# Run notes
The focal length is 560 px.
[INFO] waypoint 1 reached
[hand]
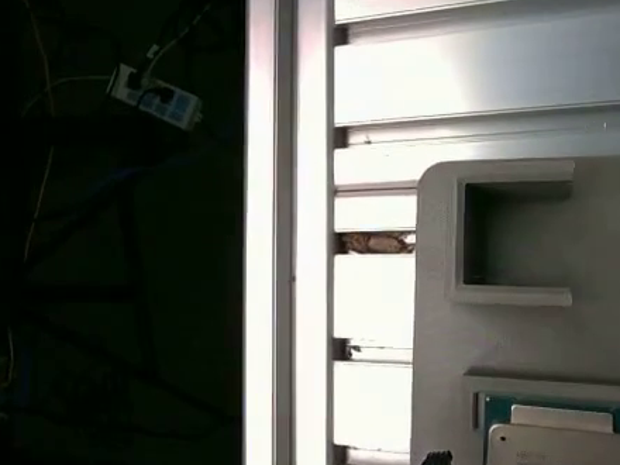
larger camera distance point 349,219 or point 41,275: point 41,275
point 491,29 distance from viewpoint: 190 mm
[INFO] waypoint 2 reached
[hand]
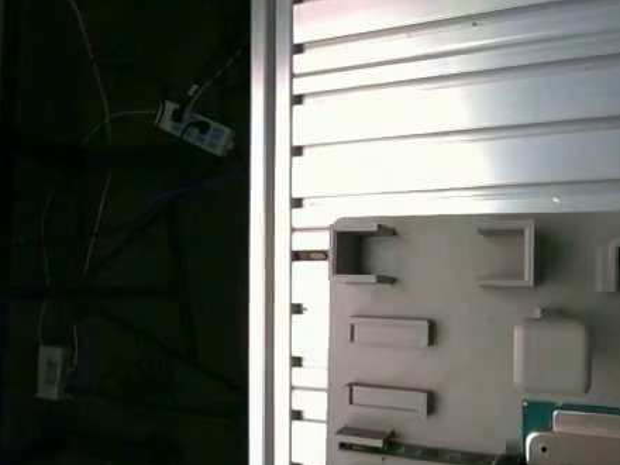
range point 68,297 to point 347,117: 1452 mm
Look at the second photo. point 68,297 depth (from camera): 1630 mm
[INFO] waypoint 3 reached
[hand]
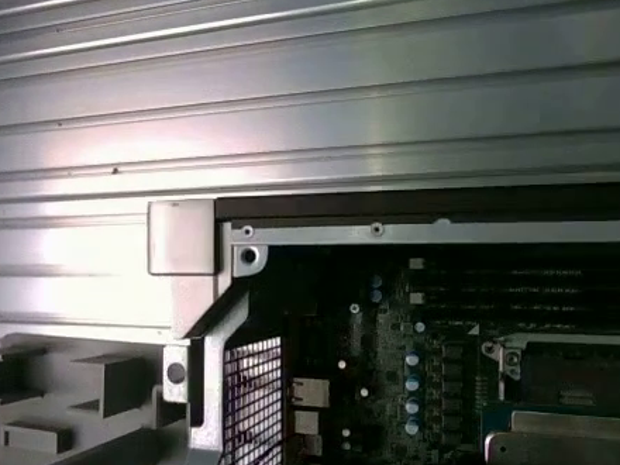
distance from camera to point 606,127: 293 mm
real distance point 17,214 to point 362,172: 277 mm
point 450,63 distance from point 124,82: 234 mm
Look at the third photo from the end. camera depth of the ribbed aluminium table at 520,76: 184 mm
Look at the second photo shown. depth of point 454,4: 371 mm
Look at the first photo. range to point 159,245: 1181 mm
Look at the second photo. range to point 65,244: 1658 mm
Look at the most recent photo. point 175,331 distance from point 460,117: 208 mm
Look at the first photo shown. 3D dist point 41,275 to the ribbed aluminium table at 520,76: 1365 mm
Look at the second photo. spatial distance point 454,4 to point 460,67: 42 mm
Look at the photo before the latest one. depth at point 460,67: 366 mm
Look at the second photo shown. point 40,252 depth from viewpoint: 1714 mm
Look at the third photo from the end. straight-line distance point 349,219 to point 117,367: 1130 mm
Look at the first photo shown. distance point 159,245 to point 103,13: 563 mm
